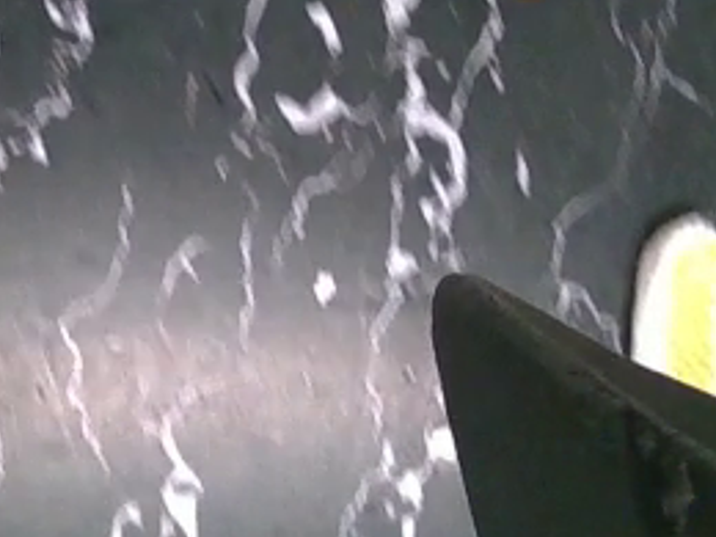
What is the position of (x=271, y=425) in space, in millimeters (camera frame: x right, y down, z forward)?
(-24, 42, 295)

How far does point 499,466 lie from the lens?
132mm

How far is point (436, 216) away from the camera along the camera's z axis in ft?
0.94

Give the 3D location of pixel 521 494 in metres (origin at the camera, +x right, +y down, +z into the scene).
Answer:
(0.017, 0.024, 0.124)

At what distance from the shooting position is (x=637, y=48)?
29.0 centimetres

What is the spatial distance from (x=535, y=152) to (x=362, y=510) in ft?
0.36

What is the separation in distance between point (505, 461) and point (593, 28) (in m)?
0.18

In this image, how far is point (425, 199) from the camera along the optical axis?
284 millimetres

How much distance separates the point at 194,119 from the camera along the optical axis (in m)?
0.25

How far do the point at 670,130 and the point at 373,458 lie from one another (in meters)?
0.12

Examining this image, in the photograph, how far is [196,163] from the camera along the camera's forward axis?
0.841ft

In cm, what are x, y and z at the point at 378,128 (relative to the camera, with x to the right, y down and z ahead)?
(0.5, -3.5, 27.1)

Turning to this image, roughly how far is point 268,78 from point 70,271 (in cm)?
6.6

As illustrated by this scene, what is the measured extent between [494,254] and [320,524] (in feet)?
0.29

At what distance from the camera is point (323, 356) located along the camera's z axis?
11.50 inches

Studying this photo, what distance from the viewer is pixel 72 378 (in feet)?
0.88

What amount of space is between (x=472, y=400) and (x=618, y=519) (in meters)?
0.04

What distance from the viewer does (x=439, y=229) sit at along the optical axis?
290mm
